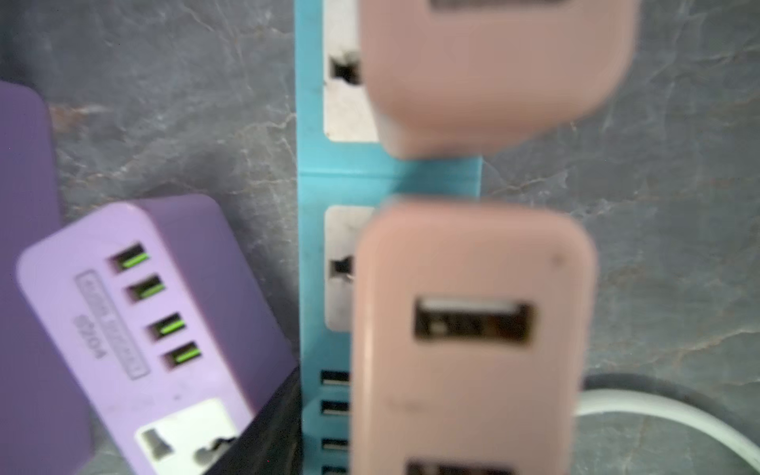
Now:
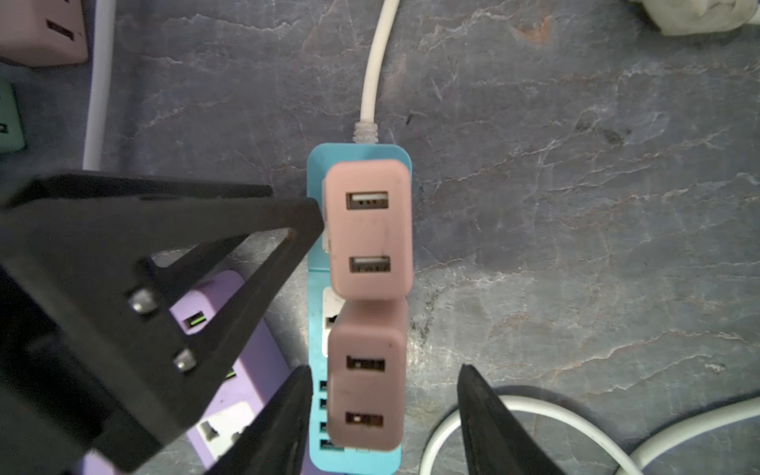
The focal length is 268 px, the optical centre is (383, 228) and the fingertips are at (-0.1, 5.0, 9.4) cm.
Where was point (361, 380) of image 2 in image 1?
[454, 371]
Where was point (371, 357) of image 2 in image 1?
[489, 303]
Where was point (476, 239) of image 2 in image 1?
[569, 146]
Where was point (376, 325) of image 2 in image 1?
[508, 209]
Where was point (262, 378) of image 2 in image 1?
[245, 361]
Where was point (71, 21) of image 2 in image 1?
out of view
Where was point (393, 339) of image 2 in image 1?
[566, 244]
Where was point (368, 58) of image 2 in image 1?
out of view
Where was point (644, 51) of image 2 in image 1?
out of view
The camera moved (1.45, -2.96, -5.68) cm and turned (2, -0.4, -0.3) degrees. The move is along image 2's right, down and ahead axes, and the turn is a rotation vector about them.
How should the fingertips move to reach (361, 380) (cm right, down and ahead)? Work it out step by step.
Same point in image 1: (454, 371)
Lens distortion: small
With the camera's turn undone = (454, 371) rotated by (-2, 0.4, 0.3) degrees = (457, 384)
Disparity in x = 457 - 361 = 96 px
Pixels from centre = 457 - 383 = 74 px
Depth = (focal length × move right - pixels from centre × move ahead) / disparity = (268 × 1.45 - 74 × (-5.68)) / 96 = (388.6 - (-420.32)) / 96 = 808.92 / 96 = 8.4 cm
Right of the camera ≈ -0.7 cm
Down from the camera ≈ 4.5 cm
Offset = (right, down, depth) - fingertips = (-0.7, 4.5, 8.4) - (-0.1, 5.0, 9.4) = (-0.6, -0.5, -1.0) cm
Between the fingers? yes
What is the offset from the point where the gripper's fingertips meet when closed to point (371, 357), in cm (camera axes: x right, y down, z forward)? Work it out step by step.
Same point in image 1: (489, 303)
Lens distortion: small
With the camera's turn undone = (489, 303) rotated by (-2, 0.4, 0.3) degrees = (492, 314)
Disparity in x = 492 - 371 = 121 px
Pixels from centre = 492 - 383 = 109 px
Depth = (focal length × move right - pixels from centre × move ahead) / disparity = (268 × 1.45 - 109 × (-5.68)) / 121 = (388.6 - (-619.12)) / 121 = 1007.72 / 121 = 8.3 cm
Right of the camera ≈ -0.4 cm
Down from the camera ≈ 3.8 cm
Offset = (right, down, depth) - fingertips = (-0.4, 3.8, 8.3) - (-0.1, 5.0, 9.4) = (-0.3, -1.2, -1.1) cm
Between the fingers? maybe
